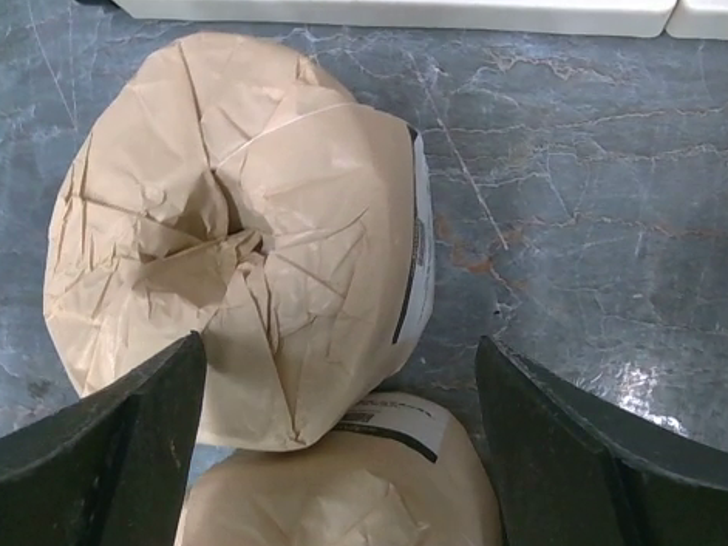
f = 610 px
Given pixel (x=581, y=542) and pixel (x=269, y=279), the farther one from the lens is pixel (x=269, y=279).
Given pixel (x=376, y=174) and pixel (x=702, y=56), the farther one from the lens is pixel (x=702, y=56).
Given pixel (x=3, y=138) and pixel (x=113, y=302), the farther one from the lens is pixel (x=3, y=138).
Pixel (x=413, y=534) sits 0.140 m from the camera.
